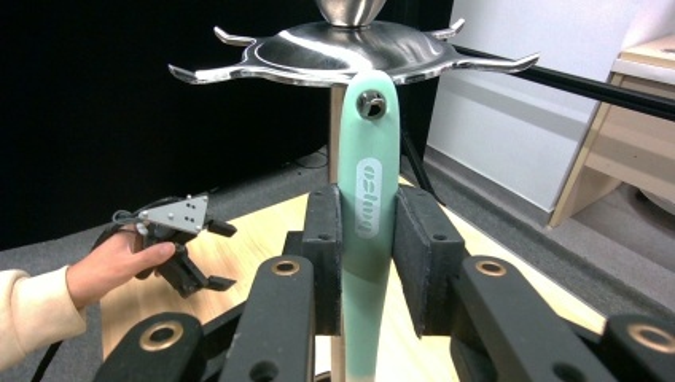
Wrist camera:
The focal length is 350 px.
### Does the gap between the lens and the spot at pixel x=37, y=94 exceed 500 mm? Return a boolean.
True

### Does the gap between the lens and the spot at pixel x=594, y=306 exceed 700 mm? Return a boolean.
True

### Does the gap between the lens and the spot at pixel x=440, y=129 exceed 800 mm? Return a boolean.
True

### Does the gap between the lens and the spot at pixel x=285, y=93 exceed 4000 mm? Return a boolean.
False

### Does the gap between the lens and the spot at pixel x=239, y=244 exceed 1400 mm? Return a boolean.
False

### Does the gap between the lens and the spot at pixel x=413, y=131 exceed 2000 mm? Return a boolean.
False

